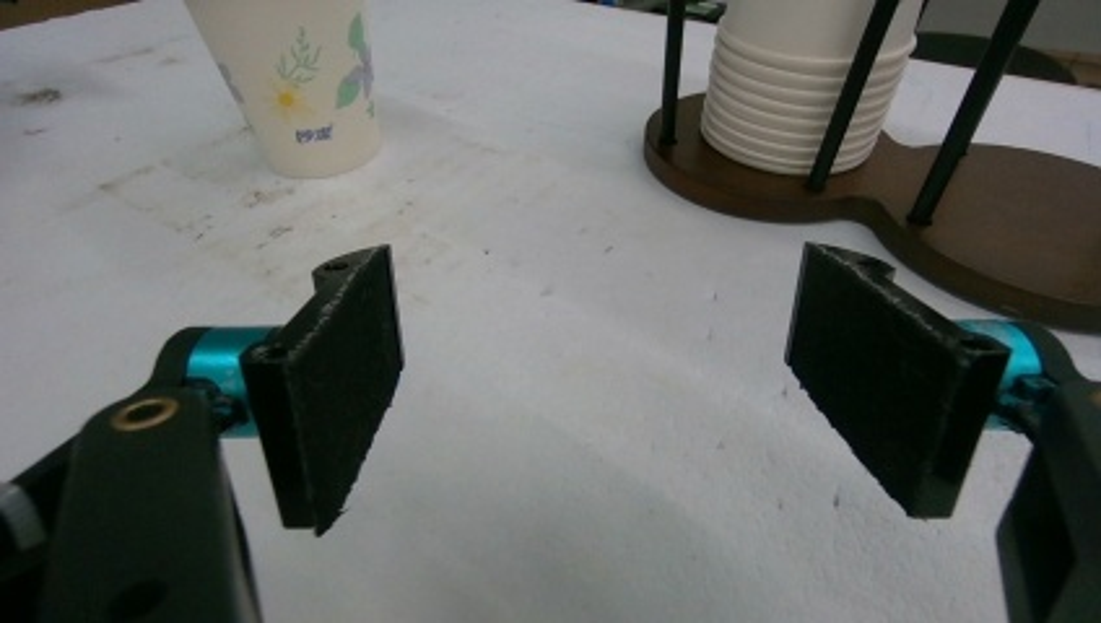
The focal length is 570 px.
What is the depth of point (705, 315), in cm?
18.1
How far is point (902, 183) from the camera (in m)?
0.216
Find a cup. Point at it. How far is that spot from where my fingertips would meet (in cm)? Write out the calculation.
Where the fingertips would meet: pixel (594, 354), depth: about 11.2 cm
Cup: pixel (289, 45), depth: about 21.0 cm
Ahead = object depth - fingertip depth = 21.0 - 11.2 = 9.8 cm
Right of the fingertips: about -10.6 cm
Down from the fingertips: about -10.8 cm
Straight-line distance = sqrt(ahead^2 + right^2 + down^2) = sqrt(9.8^2 + (-10.6)^2 + (-10.8)^2) = 18.0 cm
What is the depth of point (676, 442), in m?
0.146
